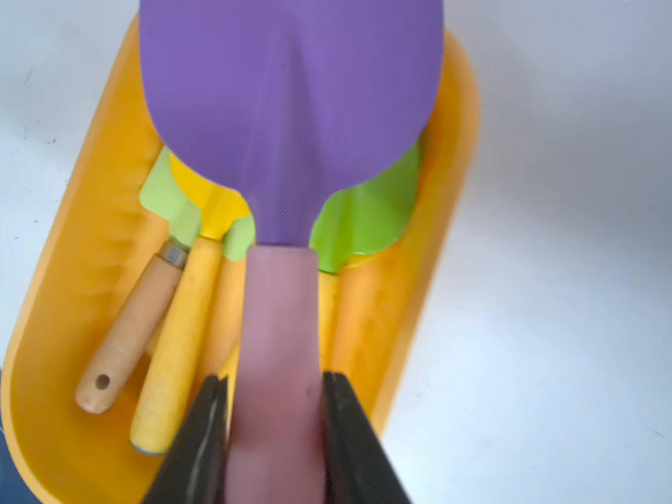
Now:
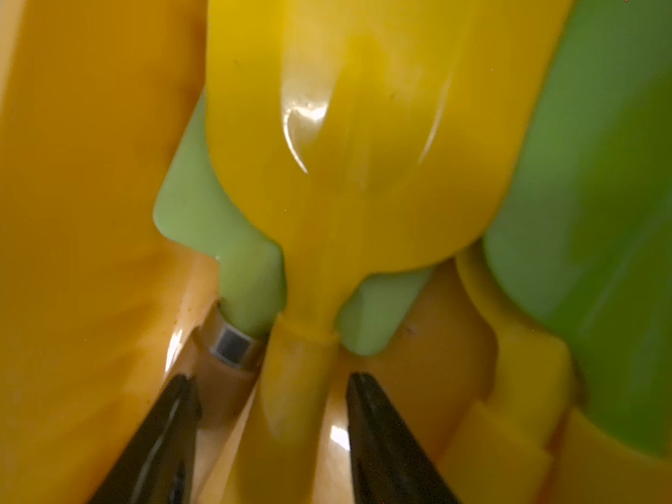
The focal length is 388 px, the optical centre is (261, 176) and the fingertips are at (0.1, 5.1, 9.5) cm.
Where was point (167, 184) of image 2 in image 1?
[147, 180]
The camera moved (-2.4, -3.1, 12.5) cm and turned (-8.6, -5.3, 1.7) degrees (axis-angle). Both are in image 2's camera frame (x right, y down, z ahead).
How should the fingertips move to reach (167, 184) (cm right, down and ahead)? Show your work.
Same point in image 1: (147, 180)
Lens distortion: small
With the camera's turn undone = (147, 180) rotated by (8.6, 5.3, -1.7) degrees = (184, 125)
Parallax in y = 125 - 184 = -59 px
Pixels from centre = 125 - 176 = -51 px
Depth = (focal length · move down - pixels from centre · move ahead) / parallax = (388 · (-3.1) - (-51) · 12.5) / (-59) = (-1202.8 - (-637.5)) / (-59) = -565.3 / (-59) = 9.6 cm
Right of the camera = (x - centre x) · depth / focal length = (167 - 261) · 9.6 / 388 = -2.3 cm
Down from the camera = (y - centre y) · depth / focal length = (184 - 176) · 9.6 / 388 = 0.2 cm
From the fingertips = (right, down, depth) - fingertips = (-2.3, 0.2, 9.6) - (0.1, 5.1, 9.5) = (-2.4, -4.9, 0.1) cm
Is that point where the fingertips would close? no
